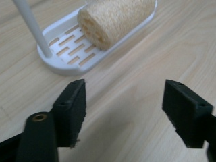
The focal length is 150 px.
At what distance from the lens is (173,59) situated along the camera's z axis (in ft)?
0.569

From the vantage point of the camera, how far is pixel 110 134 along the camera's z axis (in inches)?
5.30

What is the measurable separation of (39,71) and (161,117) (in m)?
0.134

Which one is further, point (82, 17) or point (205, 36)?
point (205, 36)

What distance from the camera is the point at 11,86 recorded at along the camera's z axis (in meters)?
0.150

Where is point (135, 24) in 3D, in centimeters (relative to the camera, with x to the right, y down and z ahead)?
(3.0, -6.3, 16.2)

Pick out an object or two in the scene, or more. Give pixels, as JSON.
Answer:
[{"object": "rack", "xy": [70, 63]}]

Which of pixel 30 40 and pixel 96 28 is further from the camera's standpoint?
pixel 30 40

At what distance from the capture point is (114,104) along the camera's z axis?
146 millimetres

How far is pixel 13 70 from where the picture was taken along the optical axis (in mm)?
157

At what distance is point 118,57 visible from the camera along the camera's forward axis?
6.70 inches

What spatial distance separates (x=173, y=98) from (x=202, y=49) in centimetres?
13.3

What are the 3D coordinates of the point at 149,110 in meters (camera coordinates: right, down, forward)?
(0.042, 0.029, 0.146)

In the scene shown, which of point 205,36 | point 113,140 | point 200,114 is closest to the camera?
point 200,114

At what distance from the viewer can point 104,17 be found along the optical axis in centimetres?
14.0

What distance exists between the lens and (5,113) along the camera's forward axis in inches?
5.45

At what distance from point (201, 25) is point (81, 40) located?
0.548 feet

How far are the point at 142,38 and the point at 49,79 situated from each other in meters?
0.121
